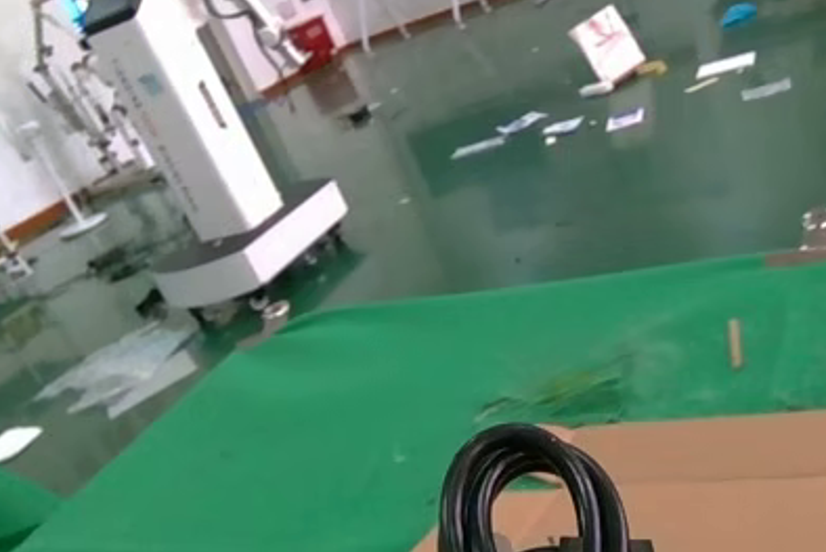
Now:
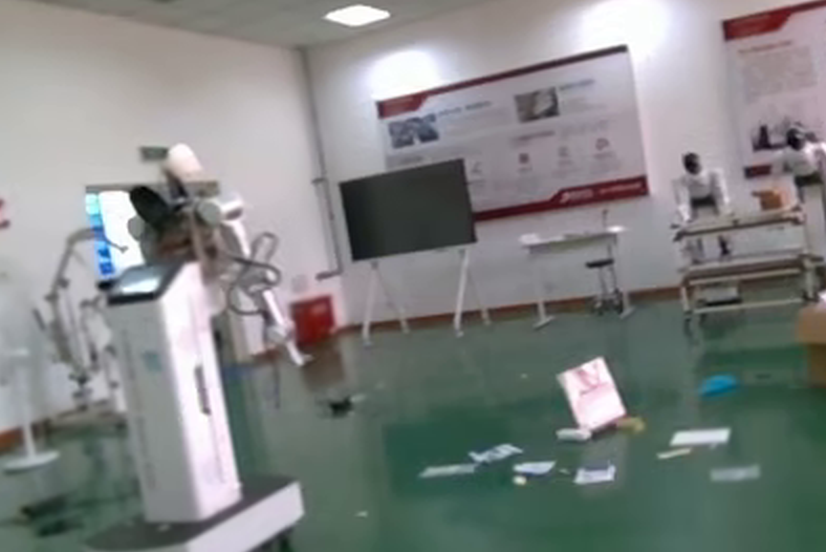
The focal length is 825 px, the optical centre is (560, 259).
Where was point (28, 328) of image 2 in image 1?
[30, 103]
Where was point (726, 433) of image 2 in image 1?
[752, 57]
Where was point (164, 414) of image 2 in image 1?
[182, 136]
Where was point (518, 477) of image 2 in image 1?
[549, 138]
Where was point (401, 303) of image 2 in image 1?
[395, 8]
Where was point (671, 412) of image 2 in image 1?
[692, 57]
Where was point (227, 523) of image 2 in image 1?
[276, 227]
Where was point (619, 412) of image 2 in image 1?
[639, 59]
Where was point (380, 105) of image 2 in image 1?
out of view
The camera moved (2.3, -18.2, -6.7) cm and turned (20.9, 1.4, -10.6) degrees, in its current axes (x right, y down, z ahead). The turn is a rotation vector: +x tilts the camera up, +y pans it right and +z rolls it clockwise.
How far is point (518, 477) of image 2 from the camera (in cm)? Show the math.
Match in image 1: (549, 138)
Lens distortion: small
Corrected for the turn = (549, 138) rotated by (-20.9, -1.4, 10.6) degrees = (523, 439)
Parallax in y = 439 - 477 = -38 px
Pixels from centre = 439 - 259 = 180 px
Depth = (focal length * move down - pixels from centre * move ahead) / parallax = (825 * (-18.2) - 180 * (-6.7)) / (-38) = (-15015 - (-1206)) / (-38) = -13809 / (-38) = 363.4 cm
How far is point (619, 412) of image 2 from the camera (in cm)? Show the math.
Match in image 1: (639, 59)
Lens distortion: small
Corrected for the turn = (639, 59) rotated by (-20.9, -1.4, 10.6) degrees = (624, 378)
Parallax in y = 378 - 412 = -34 px
Pixels from centre = 378 - 259 = 119 px
Depth = (focal length * move down - pixels from centre * move ahead) / parallax = (825 * (-18.2) - 119 * (-6.7)) / (-34) = (-15015 - (-797.3)) / (-34) = -14217.7 / (-34) = 418.2 cm
